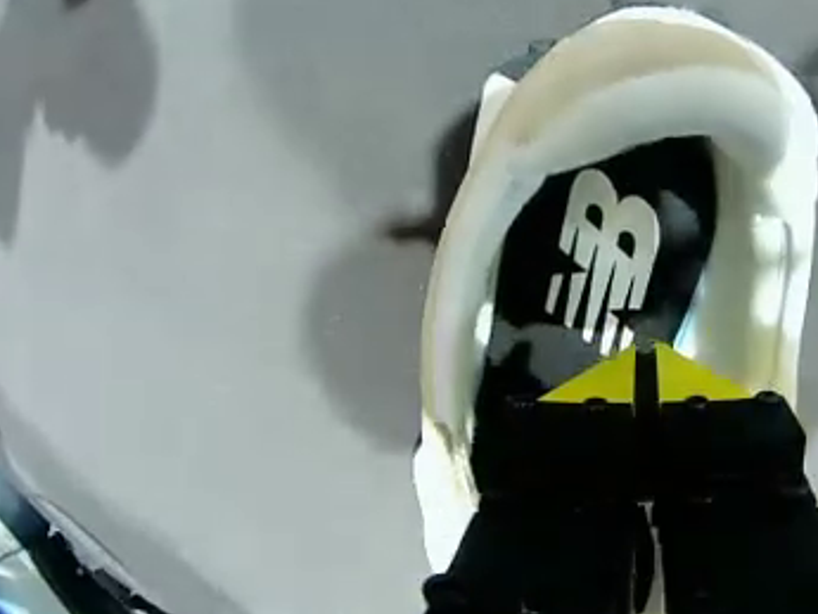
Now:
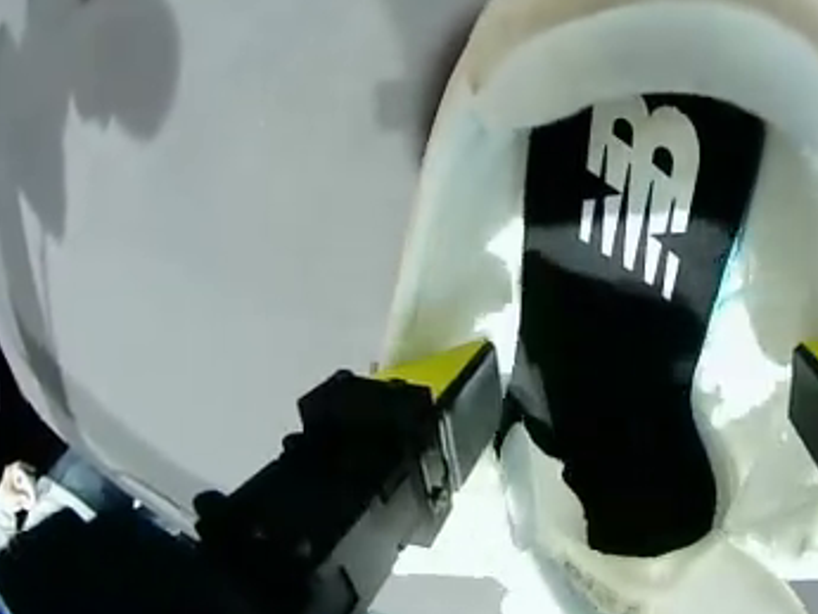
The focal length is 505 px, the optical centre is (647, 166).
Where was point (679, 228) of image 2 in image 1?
[635, 305]
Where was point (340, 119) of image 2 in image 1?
[308, 178]
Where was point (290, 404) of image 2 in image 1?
[229, 454]
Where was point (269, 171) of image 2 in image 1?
[232, 219]
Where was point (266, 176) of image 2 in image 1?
[229, 223]
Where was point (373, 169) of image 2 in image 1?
[336, 230]
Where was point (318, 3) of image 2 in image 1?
[299, 63]
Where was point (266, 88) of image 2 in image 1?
[239, 137]
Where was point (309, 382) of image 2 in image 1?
[251, 434]
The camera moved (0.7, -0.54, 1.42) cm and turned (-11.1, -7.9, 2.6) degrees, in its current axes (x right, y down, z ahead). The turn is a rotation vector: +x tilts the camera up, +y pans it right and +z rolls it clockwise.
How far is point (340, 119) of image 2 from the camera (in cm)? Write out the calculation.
Match in image 1: (308, 178)
Lens distortion: too large to triangulate
Depth ≈ 15.7 cm
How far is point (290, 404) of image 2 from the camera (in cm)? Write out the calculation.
Match in image 1: (229, 454)
Lens distortion: too large to triangulate
Depth ≈ 18.5 cm
